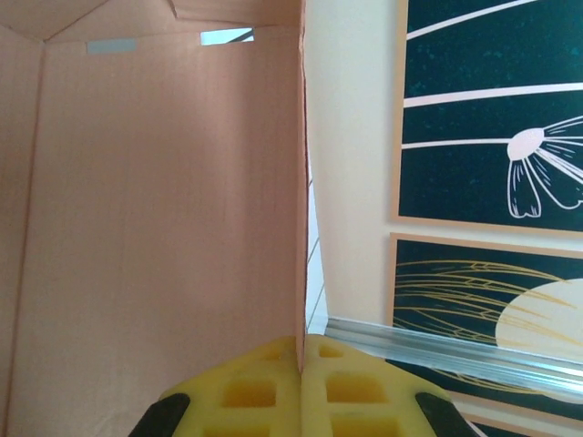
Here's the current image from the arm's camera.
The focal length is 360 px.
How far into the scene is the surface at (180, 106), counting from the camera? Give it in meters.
approx. 0.127 m
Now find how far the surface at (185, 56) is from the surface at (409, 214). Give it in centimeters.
approx. 43.6 cm
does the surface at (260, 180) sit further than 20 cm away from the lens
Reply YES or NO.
NO
